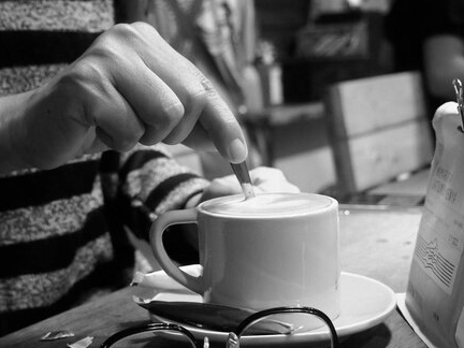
Q: From this vantage point, how far off is the white saucer?
A: 59.7 cm
Q: Does the white coffee cup lie beyond 29 cm of the camera? True or false?
A: true
Q: What's the camera's distance to the metal clip at pixel [461, 106]?
A: 59.6 cm
Q: how much deeper in the frame is pixel [92, 218] than pixel [241, 287]
A: 29.6 cm
Q: How far does pixel [5, 62] lie from the point of view of this shot?
A: 81.5 cm
